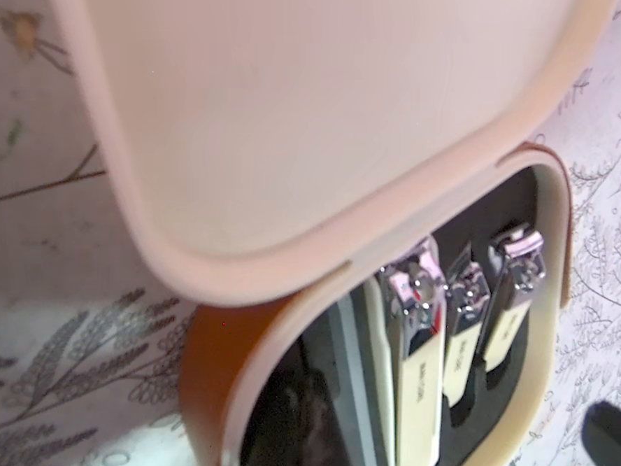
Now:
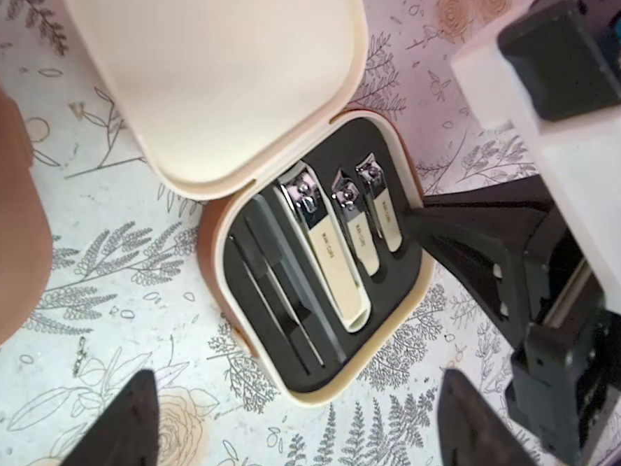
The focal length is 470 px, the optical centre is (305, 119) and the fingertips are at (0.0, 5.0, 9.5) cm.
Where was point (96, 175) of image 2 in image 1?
[63, 194]
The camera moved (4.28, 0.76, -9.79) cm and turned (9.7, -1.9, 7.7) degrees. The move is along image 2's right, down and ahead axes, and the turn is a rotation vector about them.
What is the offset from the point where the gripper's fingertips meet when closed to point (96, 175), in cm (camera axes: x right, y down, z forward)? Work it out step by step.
Match in image 1: (63, 194)
Lens distortion: small
With the camera's turn undone = (63, 194) rotated by (-9.7, 1.9, -7.7) degrees = (89, 309)
Parallax in y = 309 - 175 = 134 px
Pixels from centre = 309 - 119 = 190 px
Depth = (focal length * move down - pixels from centre * move ahead) / parallax = (470 * 0.76 - 190 * (-9.79)) / 134 = (357.2 - (-1860.1)) / 134 = 2217.3 / 134 = 16.5 cm
Right of the camera ≈ -7.4 cm
Down from the camera ≈ 1.8 cm
From the fingertips = (right, down, depth) - fingertips = (-7.4, 1.8, 16.5) - (0.0, 5.0, 9.5) = (-7.4, -3.2, 7.0) cm
Between the fingers? no
